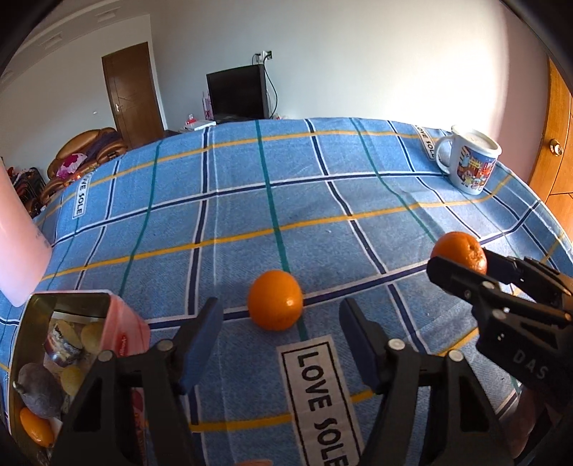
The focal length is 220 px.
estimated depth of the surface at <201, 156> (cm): 27
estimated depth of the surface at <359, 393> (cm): 11
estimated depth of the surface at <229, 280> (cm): 17
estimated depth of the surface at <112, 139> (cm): 219
